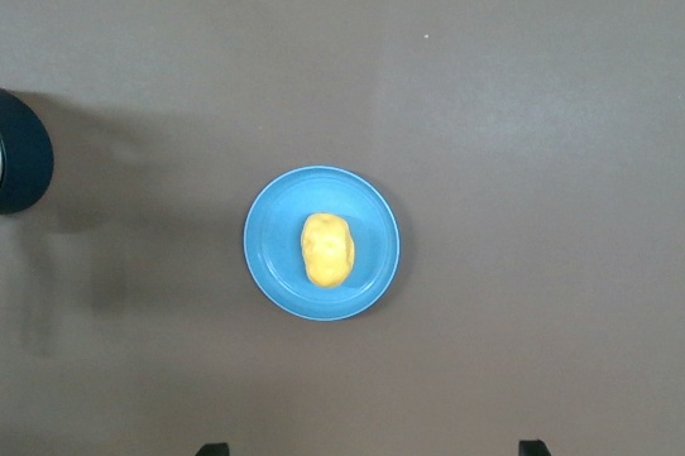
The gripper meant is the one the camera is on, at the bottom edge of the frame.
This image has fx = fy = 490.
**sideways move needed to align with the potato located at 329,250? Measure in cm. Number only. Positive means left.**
7.9

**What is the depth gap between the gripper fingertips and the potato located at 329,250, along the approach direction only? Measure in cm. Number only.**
43.0

